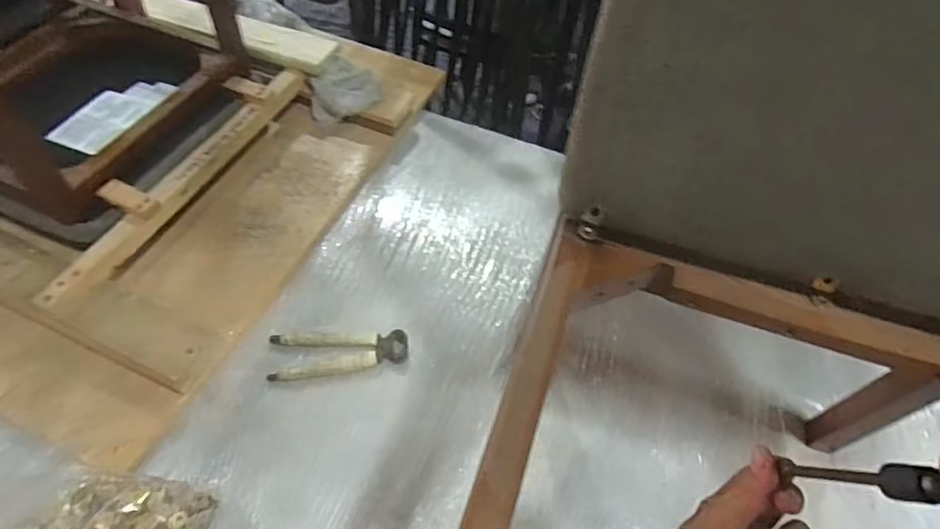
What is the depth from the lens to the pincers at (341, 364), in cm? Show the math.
Edges: (270, 343), (408, 337)
Physical size across the view ≈ 20.0 cm
Size in the image = √((408 − 270)² + (343 − 337)²) = 138 px
Focal length ≈ 580 px
Depth = focal length × physical size / size in the image = 580 × 20.0 / 138 = 84.1 cm
